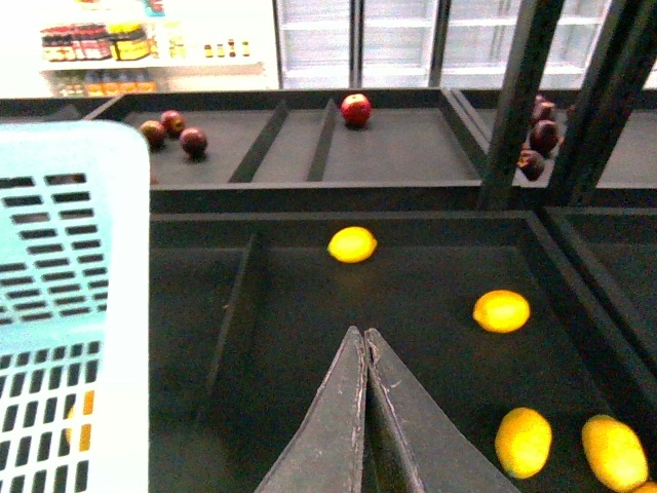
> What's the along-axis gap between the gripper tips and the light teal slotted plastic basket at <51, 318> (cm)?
19.9 centimetres
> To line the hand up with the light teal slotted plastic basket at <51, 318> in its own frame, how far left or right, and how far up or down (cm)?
left 25.0 centimetres, then down 15.7 centimetres
